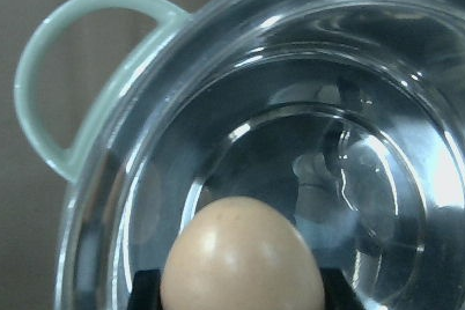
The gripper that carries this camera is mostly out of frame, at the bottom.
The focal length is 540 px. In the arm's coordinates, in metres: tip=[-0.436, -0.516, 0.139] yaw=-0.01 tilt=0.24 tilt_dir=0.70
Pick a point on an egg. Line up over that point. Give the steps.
Egg: at (241, 288)
Going straight down, the gripper lands at: (237, 302)
Error right in the image ≈ -0.007 m
Error up in the image ≈ 0.013 m
Image right, in the arm's axes = (cos(yaw), sin(yaw)) = (cos(-0.01), sin(-0.01)) = (1.000, -0.010)
Image up, in the arm's axes = (-sin(yaw), cos(yaw)) = (0.010, 1.000)
Move = error right · image right + error up · image up = -0.007 · (1.000, -0.010) + 0.013 · (0.010, 1.000) = (-0.007, 0.013) m
Target = tip + move = (-0.436, -0.516) + (-0.007, 0.013) = (-0.443, -0.503) m
Length of the move = √((-0.007)² + 0.013²) = 0.015 m
Lined up before moving (within 0.02 m)? 0.015 < 0.02, so yes
